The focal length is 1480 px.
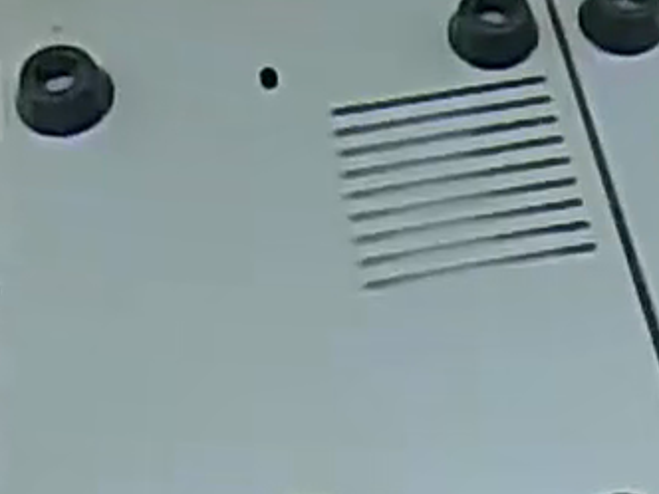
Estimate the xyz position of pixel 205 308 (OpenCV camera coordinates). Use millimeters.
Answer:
(-31, 15, 384)

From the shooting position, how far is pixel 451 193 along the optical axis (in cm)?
39.2

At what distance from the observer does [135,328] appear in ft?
1.26

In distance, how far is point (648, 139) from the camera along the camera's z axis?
39.6 centimetres

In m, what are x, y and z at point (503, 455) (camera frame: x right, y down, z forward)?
(0.042, 0.050, 0.355)

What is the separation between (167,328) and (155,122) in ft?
0.20

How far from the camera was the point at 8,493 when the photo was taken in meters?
0.37

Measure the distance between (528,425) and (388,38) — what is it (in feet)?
0.41

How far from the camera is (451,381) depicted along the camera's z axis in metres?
0.36

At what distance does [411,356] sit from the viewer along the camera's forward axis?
1.214 feet

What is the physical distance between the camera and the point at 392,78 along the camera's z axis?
1.357 ft

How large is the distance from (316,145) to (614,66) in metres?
0.09

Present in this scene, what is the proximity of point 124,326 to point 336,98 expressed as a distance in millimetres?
84

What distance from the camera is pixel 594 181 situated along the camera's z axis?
38.9 cm

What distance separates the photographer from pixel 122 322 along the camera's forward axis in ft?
1.27

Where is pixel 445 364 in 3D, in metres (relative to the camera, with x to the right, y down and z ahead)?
(0.029, 0.029, 0.368)

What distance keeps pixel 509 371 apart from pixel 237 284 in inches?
2.90

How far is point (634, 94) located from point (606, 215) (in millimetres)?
41
